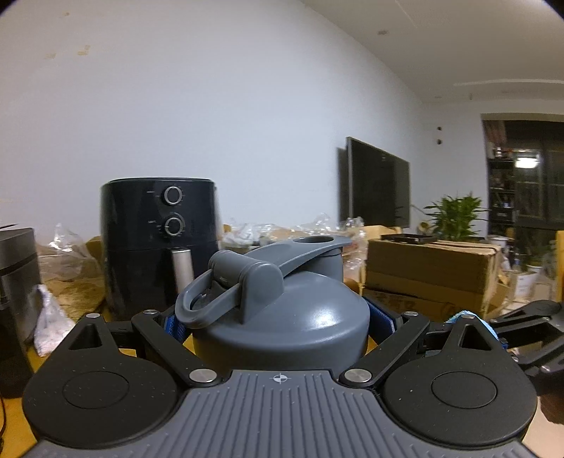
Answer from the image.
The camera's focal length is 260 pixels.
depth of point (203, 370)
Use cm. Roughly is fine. approx. 6 centimeters
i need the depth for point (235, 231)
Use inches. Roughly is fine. approx. 31 inches
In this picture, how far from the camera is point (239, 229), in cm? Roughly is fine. approx. 78 centimeters
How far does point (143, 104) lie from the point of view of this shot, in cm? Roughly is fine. approx. 77 centimeters
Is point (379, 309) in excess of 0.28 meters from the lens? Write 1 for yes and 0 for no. 0
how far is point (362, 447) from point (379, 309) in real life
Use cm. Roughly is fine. approx. 8 centimeters
